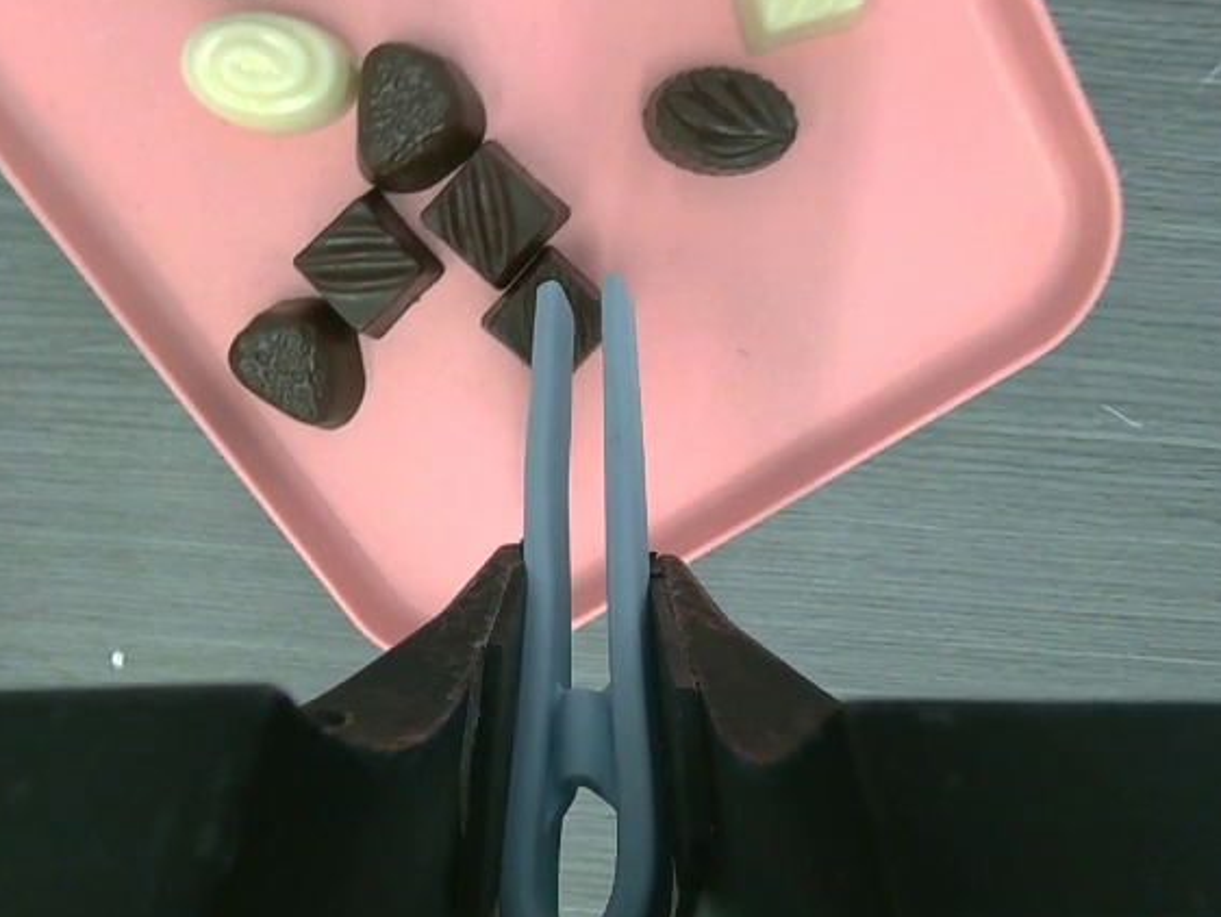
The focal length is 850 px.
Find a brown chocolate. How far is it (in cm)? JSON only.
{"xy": [294, 355], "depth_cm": 20.2}
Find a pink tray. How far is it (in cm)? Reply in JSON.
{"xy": [846, 290], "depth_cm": 21.5}
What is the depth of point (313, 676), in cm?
24.6
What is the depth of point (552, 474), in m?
0.14
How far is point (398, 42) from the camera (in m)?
0.20
